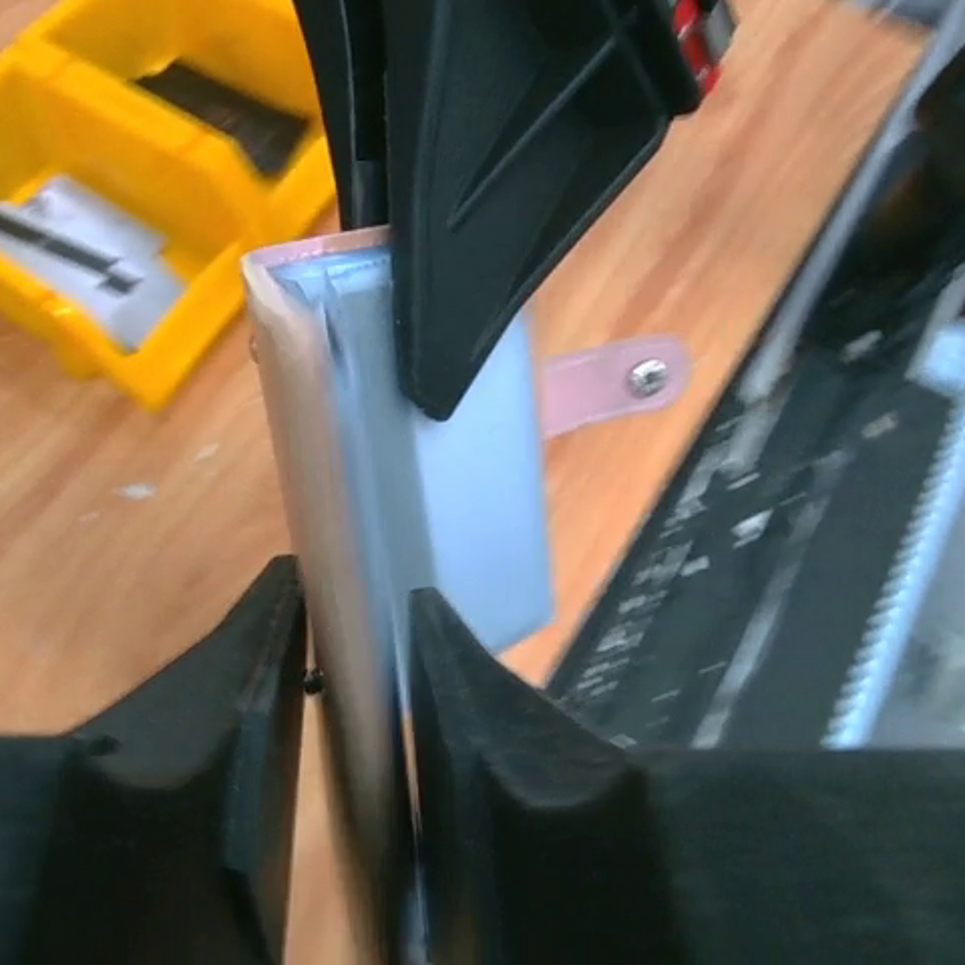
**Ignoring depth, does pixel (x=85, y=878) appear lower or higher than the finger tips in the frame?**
Lower.

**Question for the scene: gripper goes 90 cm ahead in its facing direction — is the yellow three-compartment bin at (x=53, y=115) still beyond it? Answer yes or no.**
No.

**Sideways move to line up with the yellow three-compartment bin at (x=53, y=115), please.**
18.1 cm left.

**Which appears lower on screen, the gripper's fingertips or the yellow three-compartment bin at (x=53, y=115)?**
The gripper's fingertips.

